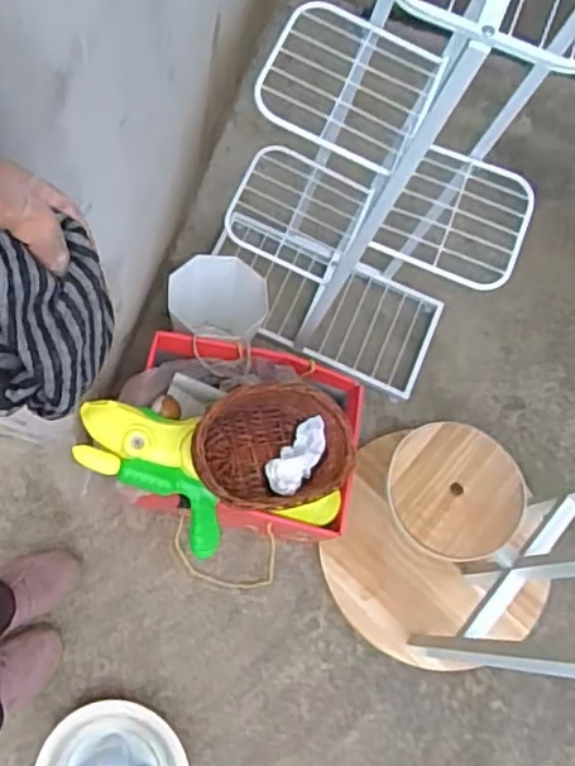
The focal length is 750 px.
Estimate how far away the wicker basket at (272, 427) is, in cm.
111.3
